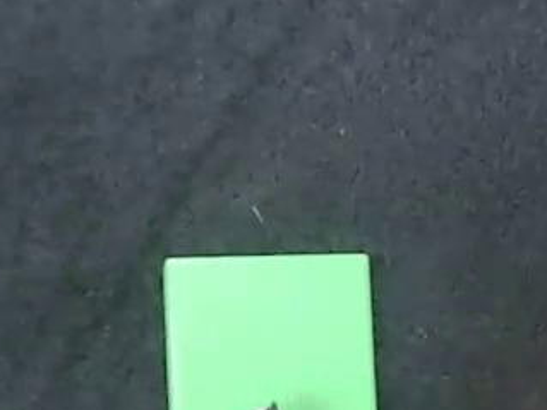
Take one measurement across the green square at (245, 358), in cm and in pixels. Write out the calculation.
Real span: about 3.4 cm
Endpoints: (166, 361), (372, 354)
Span in pixels = sqrt((372 - 166)^2 + (361 - 354)^2) = 206 px
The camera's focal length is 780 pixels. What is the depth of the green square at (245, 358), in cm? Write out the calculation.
Depth = focal length * real span / span in pixels = 780 * 3.4 / 206 = 12.9 cm
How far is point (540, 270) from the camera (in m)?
0.151
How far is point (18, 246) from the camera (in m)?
0.130
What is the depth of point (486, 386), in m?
0.147
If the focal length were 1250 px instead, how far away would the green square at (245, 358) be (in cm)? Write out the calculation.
Depth = focal length * real span / span in pixels = 1250 * 3.4 / 206 = 20.6 cm
